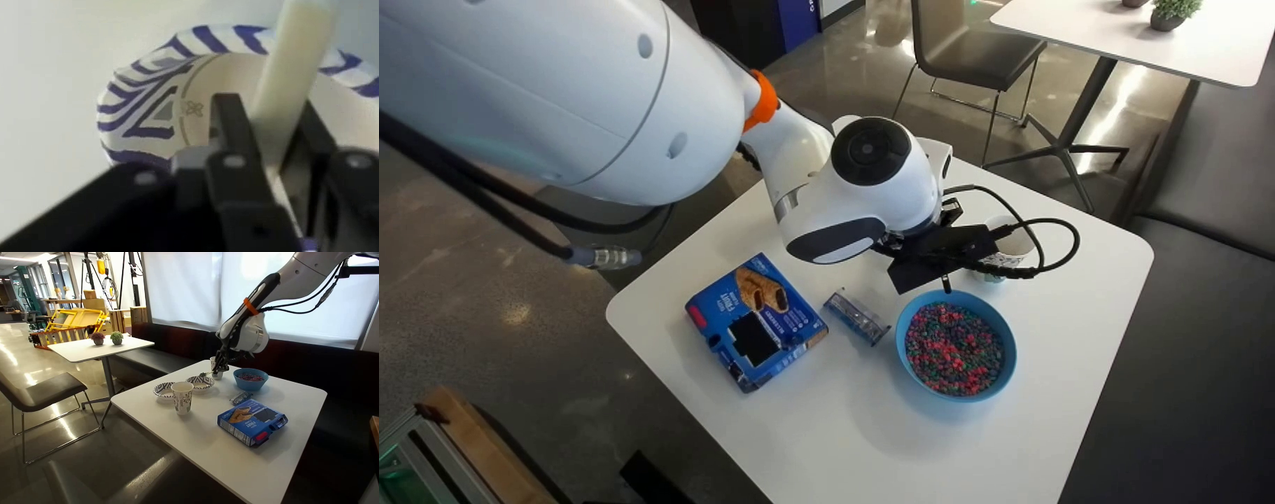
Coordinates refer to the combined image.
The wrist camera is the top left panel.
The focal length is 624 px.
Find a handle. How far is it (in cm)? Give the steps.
Location: (292, 62)
Edge pixels: (256, 90), (306, 103)
Size in the image = sqrt((306 - 256)^2 + (103 - 90)^2) = 52 px
Physical size: about 1.2 cm
Distance from the camera = focal length * physical size / size in the image = 624 * 1.2 / 52 = 14.4 cm
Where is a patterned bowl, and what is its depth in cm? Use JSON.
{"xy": [141, 113], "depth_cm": 27.7}
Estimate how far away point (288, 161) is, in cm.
15.7
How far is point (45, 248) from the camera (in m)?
0.099
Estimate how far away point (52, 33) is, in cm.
30.5
